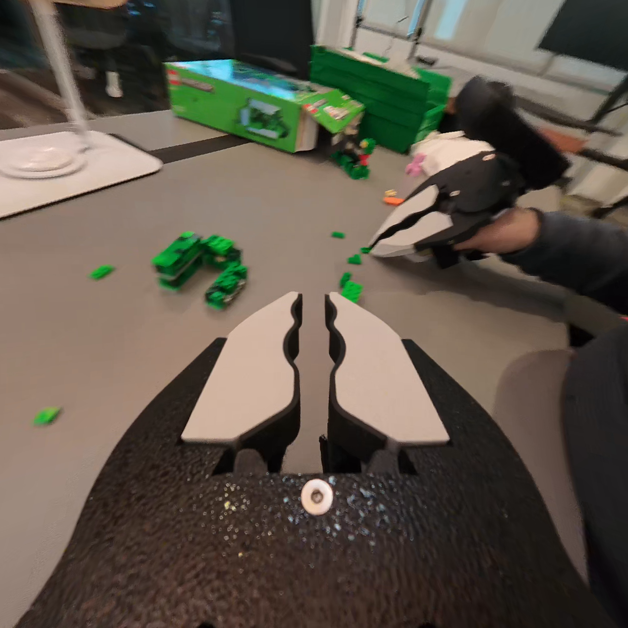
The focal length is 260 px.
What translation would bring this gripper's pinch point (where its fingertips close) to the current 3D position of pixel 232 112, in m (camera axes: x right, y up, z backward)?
(-0.147, 0.356, -0.333)

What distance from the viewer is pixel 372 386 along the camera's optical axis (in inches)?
3.04

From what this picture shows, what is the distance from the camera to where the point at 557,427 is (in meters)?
0.217

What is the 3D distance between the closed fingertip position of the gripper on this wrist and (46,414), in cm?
17.4

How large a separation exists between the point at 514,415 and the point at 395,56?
2.107 feet

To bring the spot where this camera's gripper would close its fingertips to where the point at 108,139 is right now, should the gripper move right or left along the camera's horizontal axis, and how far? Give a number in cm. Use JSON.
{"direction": "left", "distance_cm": 31.0}

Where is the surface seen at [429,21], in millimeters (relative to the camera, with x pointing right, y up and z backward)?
(1329, 3377, -3037)

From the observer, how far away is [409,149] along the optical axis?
0.626 metres

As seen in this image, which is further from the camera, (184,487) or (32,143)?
(32,143)

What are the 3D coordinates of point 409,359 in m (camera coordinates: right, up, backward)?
(0.031, -0.015, -0.086)

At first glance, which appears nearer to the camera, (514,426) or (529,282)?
(514,426)

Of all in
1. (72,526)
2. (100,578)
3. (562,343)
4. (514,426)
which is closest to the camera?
(100,578)

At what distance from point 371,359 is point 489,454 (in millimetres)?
38

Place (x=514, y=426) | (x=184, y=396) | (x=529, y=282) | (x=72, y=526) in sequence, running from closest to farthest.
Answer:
(x=184, y=396)
(x=72, y=526)
(x=514, y=426)
(x=529, y=282)

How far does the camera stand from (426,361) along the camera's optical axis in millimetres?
86

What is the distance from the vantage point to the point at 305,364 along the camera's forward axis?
0.214m

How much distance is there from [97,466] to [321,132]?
0.688 m

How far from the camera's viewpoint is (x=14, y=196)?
0.278 metres

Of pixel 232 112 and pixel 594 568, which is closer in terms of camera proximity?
pixel 594 568

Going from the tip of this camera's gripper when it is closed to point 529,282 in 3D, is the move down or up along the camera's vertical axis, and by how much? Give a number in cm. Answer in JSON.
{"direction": "up", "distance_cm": 3.3}

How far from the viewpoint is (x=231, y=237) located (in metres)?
0.305

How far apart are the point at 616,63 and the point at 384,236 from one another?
280.4 centimetres

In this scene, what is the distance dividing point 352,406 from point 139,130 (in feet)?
1.938

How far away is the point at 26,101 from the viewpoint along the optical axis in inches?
79.13

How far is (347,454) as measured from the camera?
0.175 metres

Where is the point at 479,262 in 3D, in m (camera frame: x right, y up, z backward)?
(0.228, 0.071, -0.363)

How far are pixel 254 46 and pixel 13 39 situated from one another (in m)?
3.219
